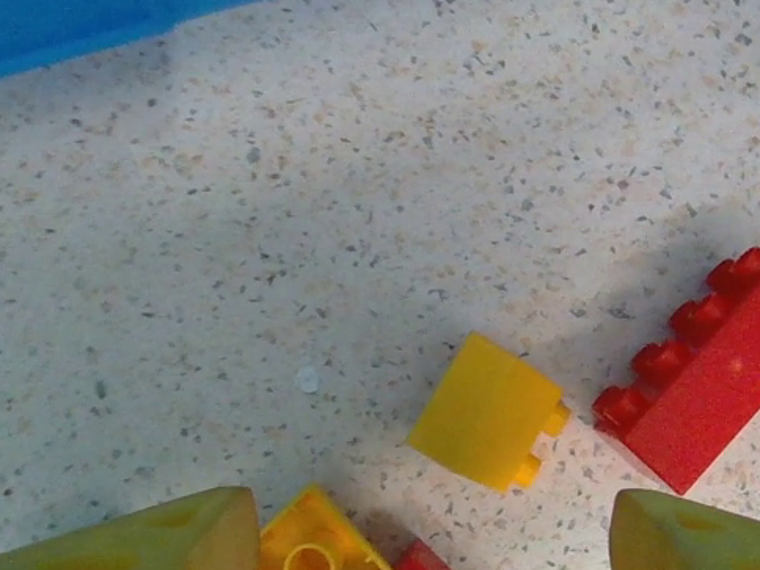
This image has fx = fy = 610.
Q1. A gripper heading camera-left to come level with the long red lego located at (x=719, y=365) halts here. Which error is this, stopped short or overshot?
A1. overshot

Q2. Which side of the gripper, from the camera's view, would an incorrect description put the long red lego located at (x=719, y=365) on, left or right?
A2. left

